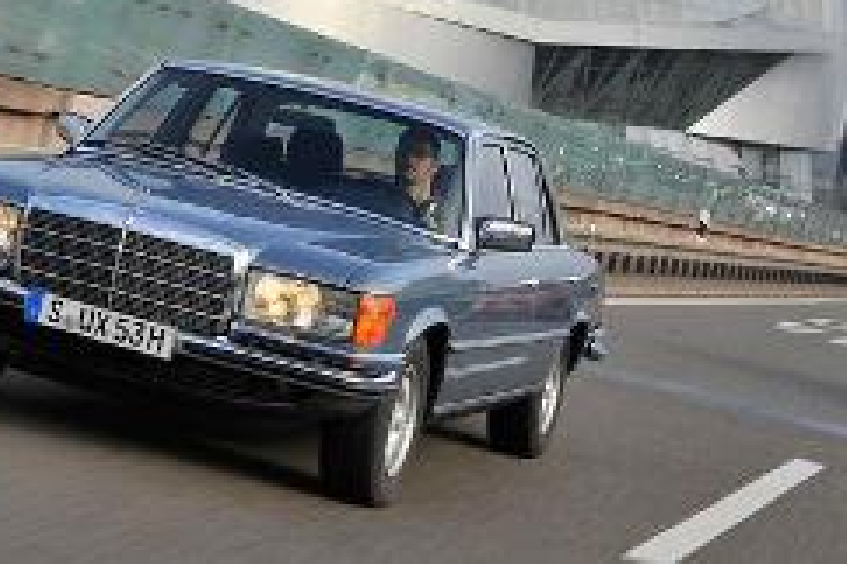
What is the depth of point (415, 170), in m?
8.500
